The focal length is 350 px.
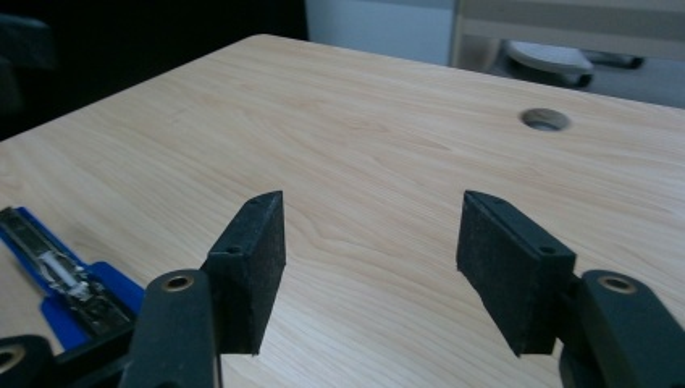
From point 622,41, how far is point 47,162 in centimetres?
143.7

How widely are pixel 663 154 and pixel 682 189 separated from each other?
5.0 cm

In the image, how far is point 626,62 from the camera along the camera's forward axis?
1633 mm

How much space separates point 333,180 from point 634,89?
5.615ft

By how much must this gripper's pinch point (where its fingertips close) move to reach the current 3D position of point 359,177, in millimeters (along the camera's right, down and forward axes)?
(8, -22, 218)

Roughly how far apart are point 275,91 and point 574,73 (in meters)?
1.580

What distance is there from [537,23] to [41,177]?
1.395 metres

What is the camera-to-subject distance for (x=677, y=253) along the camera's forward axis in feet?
0.775

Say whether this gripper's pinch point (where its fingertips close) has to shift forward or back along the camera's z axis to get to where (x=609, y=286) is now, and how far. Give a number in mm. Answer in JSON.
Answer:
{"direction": "back", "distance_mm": 49}

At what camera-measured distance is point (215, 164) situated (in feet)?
1.212

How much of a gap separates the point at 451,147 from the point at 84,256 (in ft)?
1.120

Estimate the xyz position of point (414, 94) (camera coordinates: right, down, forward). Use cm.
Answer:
(9.2, -12.5, 44.2)

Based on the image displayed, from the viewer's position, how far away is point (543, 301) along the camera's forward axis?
2.75 inches

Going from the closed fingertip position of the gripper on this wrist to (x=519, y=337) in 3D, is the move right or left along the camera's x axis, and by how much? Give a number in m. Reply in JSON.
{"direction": "right", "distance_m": 0.029}

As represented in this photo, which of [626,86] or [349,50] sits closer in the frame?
[349,50]

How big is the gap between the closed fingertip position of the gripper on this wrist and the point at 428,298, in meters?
0.140

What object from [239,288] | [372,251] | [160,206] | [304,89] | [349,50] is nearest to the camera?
[239,288]

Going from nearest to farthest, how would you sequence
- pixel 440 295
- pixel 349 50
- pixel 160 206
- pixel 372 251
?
pixel 440 295 → pixel 372 251 → pixel 160 206 → pixel 349 50

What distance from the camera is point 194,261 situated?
272 millimetres

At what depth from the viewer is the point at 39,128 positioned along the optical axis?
469 mm

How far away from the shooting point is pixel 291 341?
0.216m

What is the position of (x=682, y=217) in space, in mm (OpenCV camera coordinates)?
(252, 18, 258)

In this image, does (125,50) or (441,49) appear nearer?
(125,50)

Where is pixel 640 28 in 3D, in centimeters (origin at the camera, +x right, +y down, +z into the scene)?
(88.0, -48.7, 102.8)

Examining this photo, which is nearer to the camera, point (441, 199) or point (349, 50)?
point (441, 199)

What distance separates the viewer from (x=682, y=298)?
0.698ft

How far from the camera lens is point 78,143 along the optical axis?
0.430m
